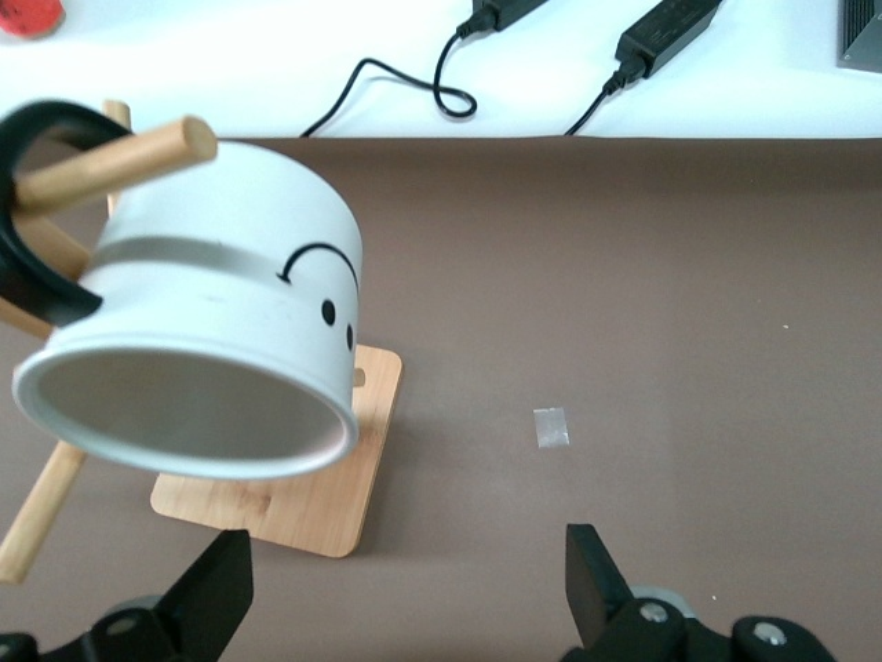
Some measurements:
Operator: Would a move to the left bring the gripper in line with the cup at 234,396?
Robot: Yes
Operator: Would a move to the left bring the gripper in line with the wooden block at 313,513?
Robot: Yes
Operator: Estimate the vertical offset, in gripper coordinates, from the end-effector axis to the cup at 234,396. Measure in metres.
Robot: Up: 0.039 m
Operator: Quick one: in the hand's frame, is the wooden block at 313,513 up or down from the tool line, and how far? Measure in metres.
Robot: Down: 0.087 m
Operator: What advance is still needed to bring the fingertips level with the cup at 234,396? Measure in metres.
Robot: Approx. 0.028 m
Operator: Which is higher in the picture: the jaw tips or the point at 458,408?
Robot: The point at 458,408
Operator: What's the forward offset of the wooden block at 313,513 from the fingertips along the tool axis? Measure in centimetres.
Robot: Approx. 21.9 cm
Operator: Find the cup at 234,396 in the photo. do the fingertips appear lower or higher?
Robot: Lower
